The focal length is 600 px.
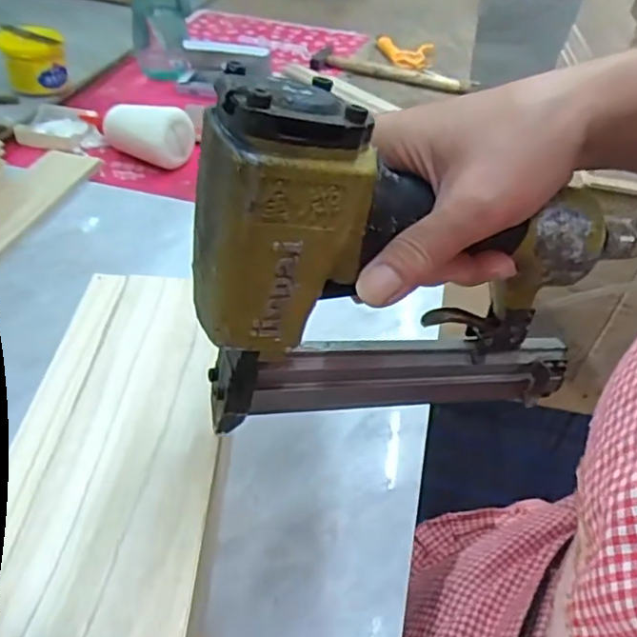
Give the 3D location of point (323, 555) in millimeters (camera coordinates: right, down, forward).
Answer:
(3, 132, 332)

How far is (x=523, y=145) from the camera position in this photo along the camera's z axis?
0.234 metres

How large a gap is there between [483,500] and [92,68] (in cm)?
91.0

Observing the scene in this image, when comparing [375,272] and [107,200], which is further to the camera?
[107,200]

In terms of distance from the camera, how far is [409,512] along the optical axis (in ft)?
1.164

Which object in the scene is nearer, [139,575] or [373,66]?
[139,575]

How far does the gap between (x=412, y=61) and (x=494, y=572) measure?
826 millimetres

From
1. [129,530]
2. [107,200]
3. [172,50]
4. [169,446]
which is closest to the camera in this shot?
[129,530]

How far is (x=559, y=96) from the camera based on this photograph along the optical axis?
0.239m

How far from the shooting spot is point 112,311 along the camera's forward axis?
0.375 m

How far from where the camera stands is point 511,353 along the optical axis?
342 mm

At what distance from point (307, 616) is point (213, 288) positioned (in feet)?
0.607

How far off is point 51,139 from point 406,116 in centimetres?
56.2

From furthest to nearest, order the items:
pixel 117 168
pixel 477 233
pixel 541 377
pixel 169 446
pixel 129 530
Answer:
pixel 117 168
pixel 541 377
pixel 169 446
pixel 129 530
pixel 477 233

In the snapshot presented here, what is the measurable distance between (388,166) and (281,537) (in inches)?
8.31

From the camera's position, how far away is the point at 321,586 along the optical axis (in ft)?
1.049

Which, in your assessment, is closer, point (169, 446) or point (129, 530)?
point (129, 530)

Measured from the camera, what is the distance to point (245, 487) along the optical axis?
35.4 centimetres

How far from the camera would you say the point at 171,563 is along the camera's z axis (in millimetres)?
258

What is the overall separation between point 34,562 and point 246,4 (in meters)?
1.262

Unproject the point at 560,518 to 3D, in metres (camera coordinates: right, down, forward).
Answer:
(0.148, 0.122, 0.369)

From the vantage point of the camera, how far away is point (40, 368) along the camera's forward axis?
0.422m

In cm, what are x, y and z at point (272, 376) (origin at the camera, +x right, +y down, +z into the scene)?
(-2.2, 2.8, 28.8)
